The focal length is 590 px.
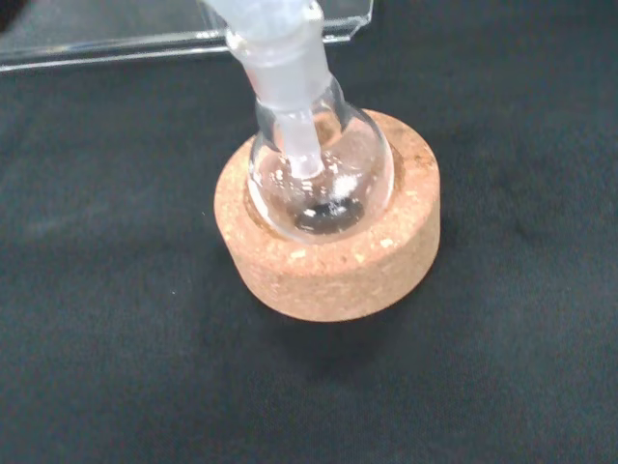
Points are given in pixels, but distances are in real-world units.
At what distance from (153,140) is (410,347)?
16.4 centimetres

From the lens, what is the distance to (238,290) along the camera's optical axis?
21.8 centimetres

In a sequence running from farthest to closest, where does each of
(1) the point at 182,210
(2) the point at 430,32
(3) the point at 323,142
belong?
1. (2) the point at 430,32
2. (1) the point at 182,210
3. (3) the point at 323,142

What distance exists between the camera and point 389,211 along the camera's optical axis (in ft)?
0.62

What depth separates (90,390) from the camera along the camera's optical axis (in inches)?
7.94

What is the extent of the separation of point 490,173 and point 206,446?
14.5 centimetres

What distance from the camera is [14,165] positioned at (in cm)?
28.9

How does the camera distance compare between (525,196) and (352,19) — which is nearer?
(525,196)

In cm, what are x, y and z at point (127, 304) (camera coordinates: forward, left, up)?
(22.3, 6.9, -2.7)

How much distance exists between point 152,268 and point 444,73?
160mm

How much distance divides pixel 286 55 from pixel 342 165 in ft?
0.14

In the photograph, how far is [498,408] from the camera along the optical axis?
17.4 cm

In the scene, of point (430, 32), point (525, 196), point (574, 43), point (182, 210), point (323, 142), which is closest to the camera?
point (323, 142)

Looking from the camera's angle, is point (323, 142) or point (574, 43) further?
point (574, 43)

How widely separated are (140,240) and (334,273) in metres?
0.10

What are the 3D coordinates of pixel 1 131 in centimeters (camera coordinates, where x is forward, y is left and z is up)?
(31.0, 16.1, 5.3)

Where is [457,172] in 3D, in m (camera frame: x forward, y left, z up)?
(0.237, -0.058, 0.024)

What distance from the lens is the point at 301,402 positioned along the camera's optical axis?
18.6 cm

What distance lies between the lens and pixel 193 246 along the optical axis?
0.24 metres

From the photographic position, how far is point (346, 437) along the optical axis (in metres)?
0.18

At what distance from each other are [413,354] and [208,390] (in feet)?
0.22

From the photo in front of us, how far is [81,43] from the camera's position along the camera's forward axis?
345 mm

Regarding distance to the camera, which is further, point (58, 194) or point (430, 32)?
point (430, 32)
